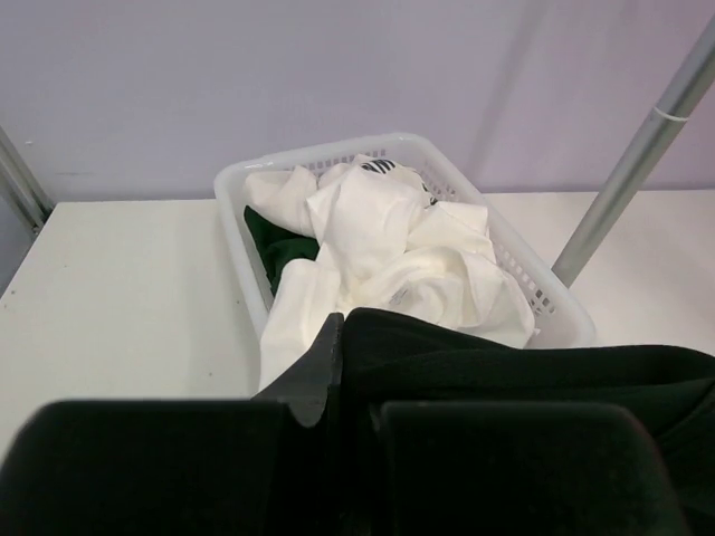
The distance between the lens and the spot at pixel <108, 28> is 0.44 m.
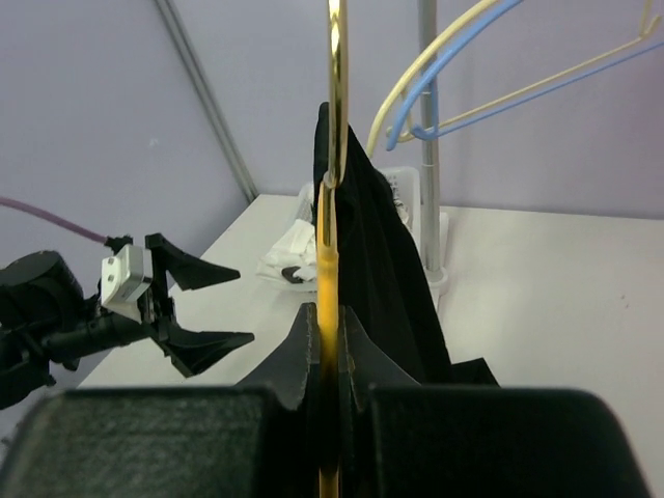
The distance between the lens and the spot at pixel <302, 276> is 0.65 m.
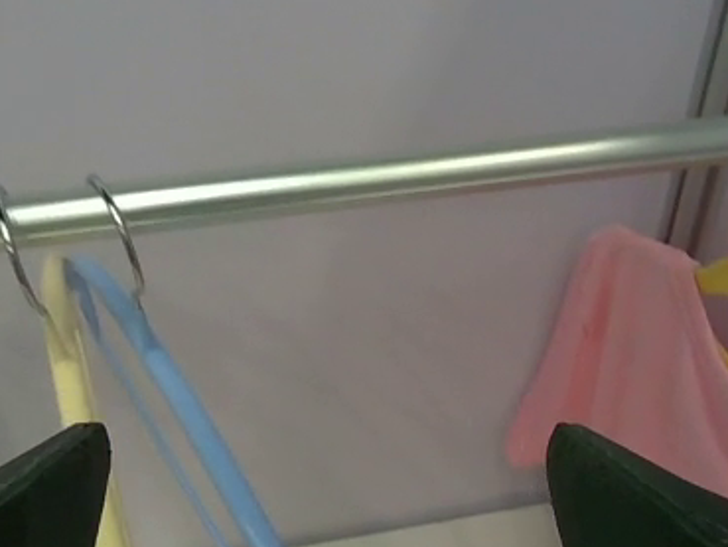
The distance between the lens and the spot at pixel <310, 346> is 0.64 m.
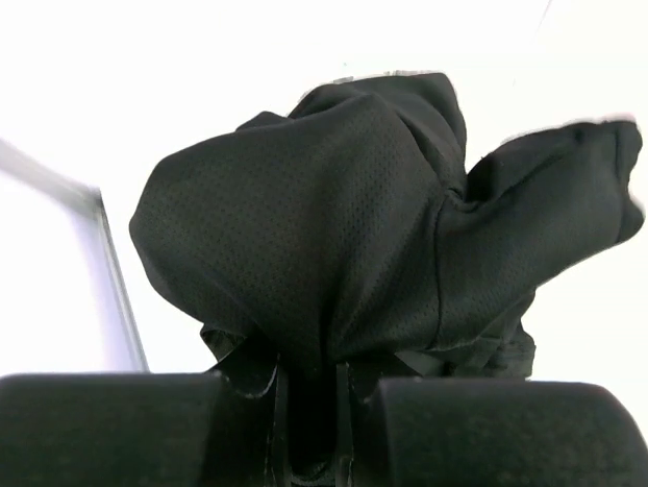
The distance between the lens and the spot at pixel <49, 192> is 0.60 m.
